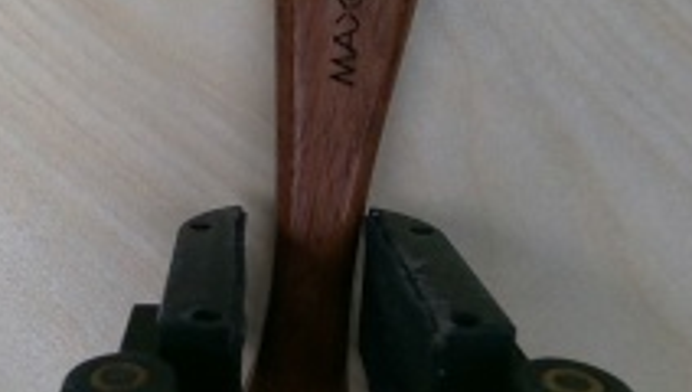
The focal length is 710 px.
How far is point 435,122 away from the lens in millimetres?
118

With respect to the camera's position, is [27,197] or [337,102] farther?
[27,197]

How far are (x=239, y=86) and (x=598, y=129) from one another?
5.8cm

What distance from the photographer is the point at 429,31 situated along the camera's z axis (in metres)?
0.116

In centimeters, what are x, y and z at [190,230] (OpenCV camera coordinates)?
(-1.9, 0.4, 8.7)

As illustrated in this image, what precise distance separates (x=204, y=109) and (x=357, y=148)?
0.034m

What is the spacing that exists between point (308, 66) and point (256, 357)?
0.038 metres

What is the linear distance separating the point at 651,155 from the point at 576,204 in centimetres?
1.4

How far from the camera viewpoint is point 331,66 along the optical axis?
87 mm

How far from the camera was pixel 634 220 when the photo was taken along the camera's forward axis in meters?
0.124

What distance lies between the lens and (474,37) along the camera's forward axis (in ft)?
0.386

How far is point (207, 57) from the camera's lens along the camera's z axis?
4.39 inches

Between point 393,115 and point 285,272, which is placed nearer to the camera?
point 285,272

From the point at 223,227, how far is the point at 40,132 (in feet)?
0.139

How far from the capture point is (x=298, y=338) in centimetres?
9.1

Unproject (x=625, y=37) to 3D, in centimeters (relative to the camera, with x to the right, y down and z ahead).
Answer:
(4.3, -2.5, 12.1)

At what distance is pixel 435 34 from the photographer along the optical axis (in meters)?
0.117

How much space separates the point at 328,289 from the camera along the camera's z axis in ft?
0.299

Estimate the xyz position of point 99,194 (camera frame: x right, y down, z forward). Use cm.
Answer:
(-4.0, 0.0, 11.1)

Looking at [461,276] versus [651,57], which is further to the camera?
[651,57]

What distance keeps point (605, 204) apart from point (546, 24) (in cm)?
3.1
